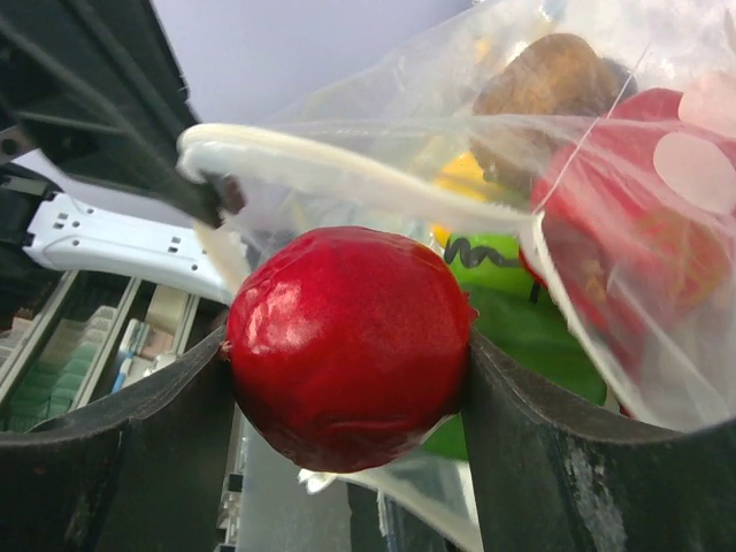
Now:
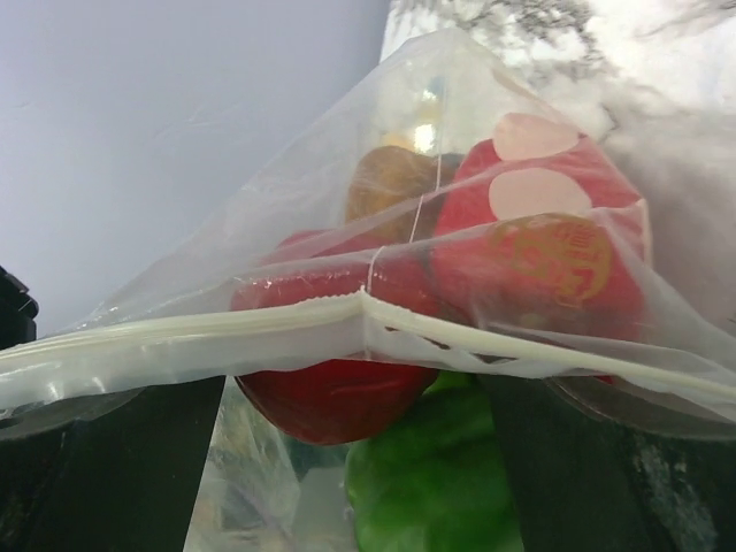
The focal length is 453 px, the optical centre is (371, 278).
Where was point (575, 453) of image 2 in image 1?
on the gripper
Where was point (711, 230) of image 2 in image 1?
out of view
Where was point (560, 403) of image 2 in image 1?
on the gripper
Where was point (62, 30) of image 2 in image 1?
out of view
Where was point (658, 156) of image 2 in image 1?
out of view
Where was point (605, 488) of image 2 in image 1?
on the gripper
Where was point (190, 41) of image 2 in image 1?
out of view
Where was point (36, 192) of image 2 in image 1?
out of view
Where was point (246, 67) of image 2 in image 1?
out of view
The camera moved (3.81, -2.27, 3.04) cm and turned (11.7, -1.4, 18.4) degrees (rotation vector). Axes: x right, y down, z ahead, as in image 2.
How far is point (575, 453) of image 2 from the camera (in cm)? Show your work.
In image 1: it moves with the camera, so can't triangulate
Depth ≈ 8.1 cm
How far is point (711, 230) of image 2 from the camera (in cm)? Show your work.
In image 1: out of view, so can't triangulate
Depth ≈ 15.4 cm
